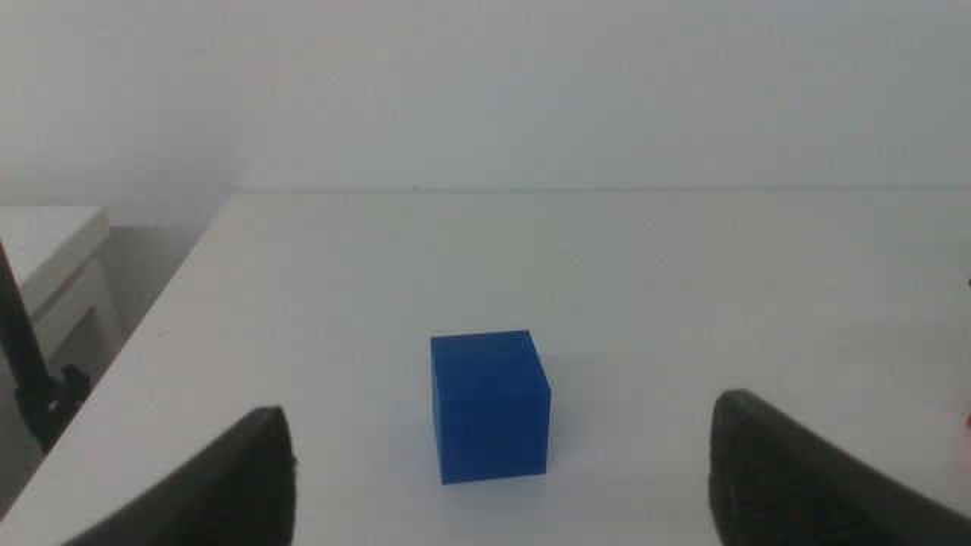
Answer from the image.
[request] Distance the end effector must still advance to come level with the blue cube?
a. 10.9 inches b. 6.5 inches c. 3.9 inches
[reply] b
